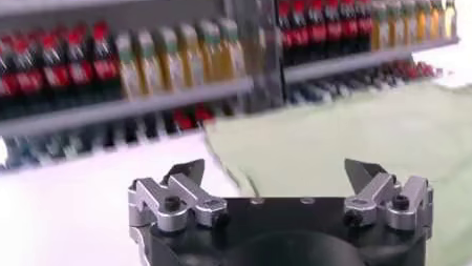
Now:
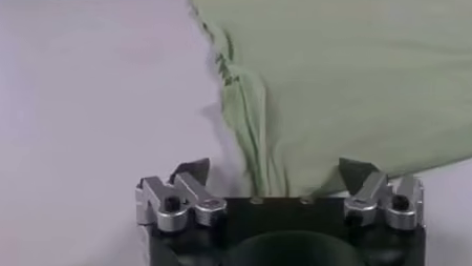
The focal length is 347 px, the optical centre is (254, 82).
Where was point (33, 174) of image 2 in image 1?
out of view
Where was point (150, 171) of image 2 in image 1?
out of view
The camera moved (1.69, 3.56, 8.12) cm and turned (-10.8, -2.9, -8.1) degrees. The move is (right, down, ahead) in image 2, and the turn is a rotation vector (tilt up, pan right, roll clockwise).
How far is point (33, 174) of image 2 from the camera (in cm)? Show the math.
In image 1: out of view, so can't triangulate
Estimated depth ≈ 23.3 cm
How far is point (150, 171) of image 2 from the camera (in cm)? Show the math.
In image 1: out of view, so can't triangulate
Estimated depth ≈ 23.8 cm
